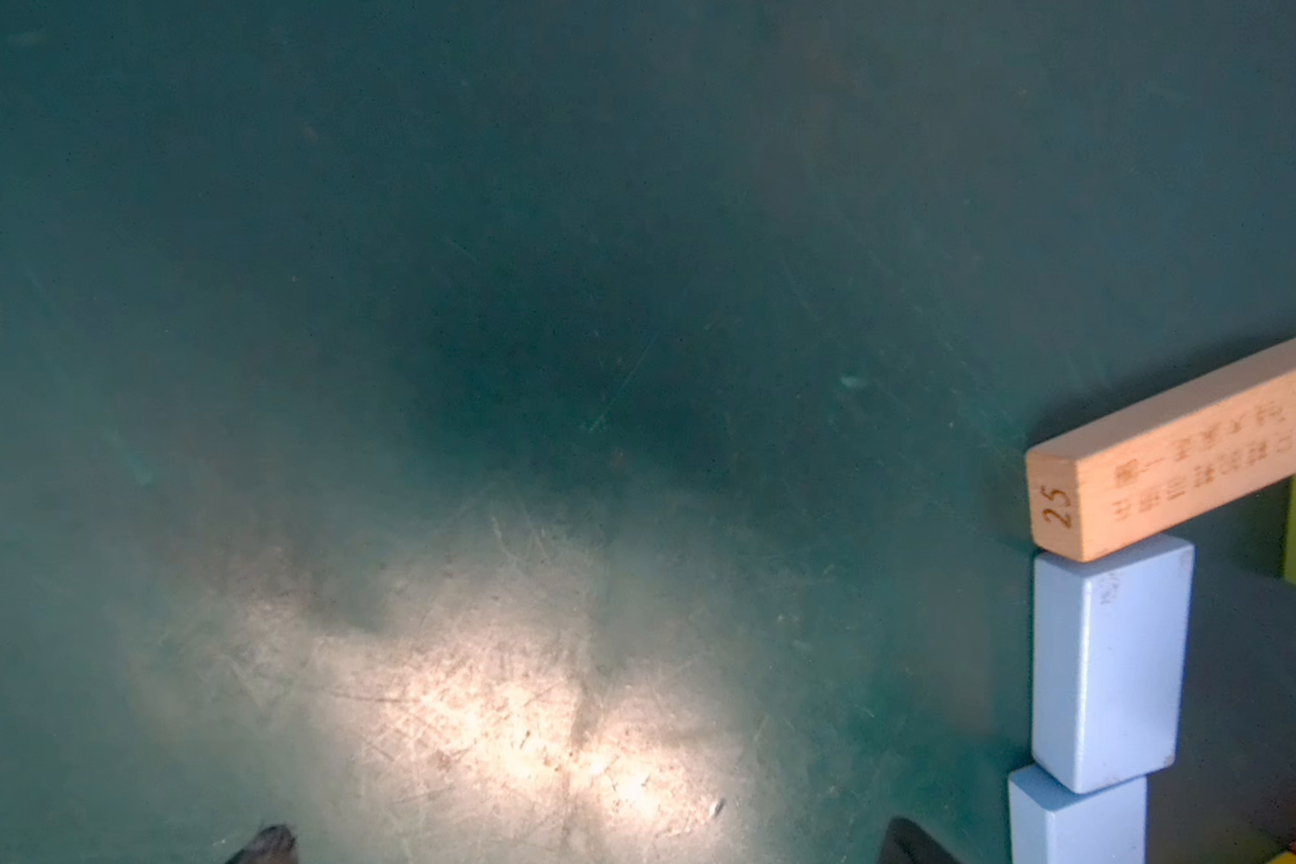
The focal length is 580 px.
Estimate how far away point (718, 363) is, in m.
0.122
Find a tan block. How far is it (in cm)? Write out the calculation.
Location: (1203, 445)
Edges: (1181, 384), (1230, 501)
Size in the image = √((1230 - 1181)² + (501 - 384)²) = 127 px
True size ≈ 2.8 cm
Distance from the camera = focal length · true size / size in the image = 580 · 2.8 / 127 = 12.8 cm
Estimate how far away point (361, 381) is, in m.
0.113
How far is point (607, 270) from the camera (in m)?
0.114
